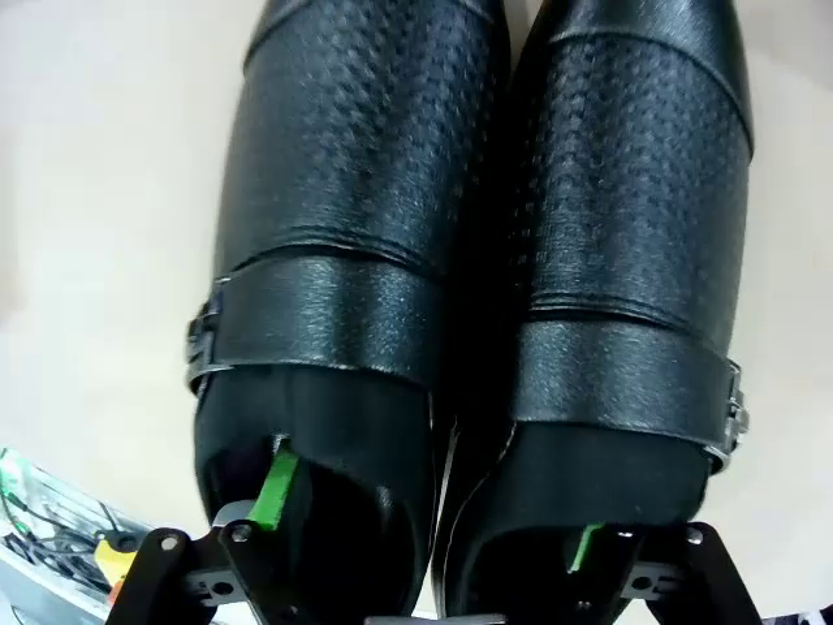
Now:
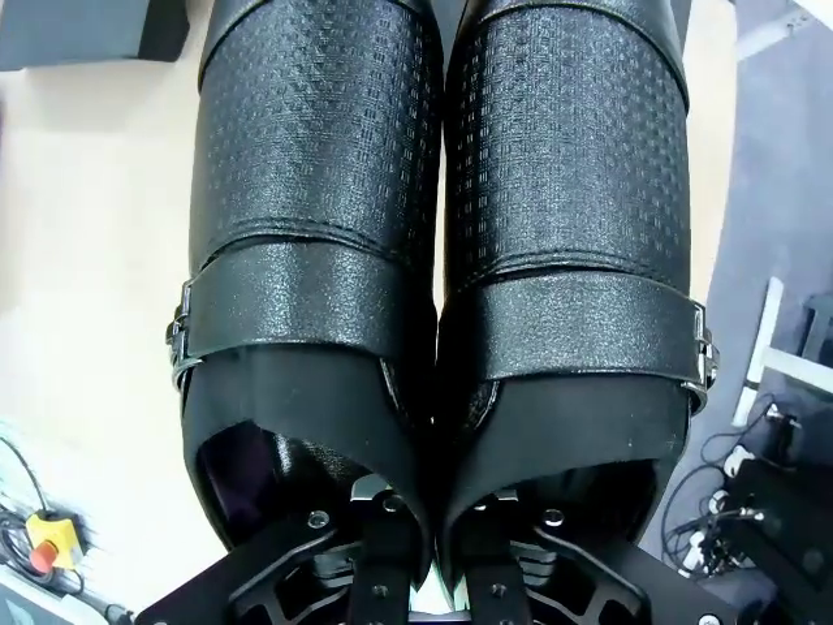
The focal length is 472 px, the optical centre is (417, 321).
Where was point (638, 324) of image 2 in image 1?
moved
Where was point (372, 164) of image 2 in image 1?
moved
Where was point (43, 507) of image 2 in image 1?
[113, 525]
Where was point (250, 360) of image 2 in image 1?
moved
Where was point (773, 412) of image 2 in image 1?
out of view
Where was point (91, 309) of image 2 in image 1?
[158, 314]
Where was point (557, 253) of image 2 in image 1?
moved
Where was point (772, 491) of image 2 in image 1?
out of view
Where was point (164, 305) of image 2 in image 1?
hidden
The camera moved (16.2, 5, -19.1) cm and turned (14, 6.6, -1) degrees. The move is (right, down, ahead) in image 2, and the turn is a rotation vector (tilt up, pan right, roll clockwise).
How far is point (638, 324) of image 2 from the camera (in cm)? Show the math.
Same point in image 1: it moved, so can't triangulate
Depth by eye ≈ 8.9 cm
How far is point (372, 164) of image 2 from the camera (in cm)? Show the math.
Same point in image 1: it moved, so can't triangulate
Depth by eye ≈ 10.4 cm
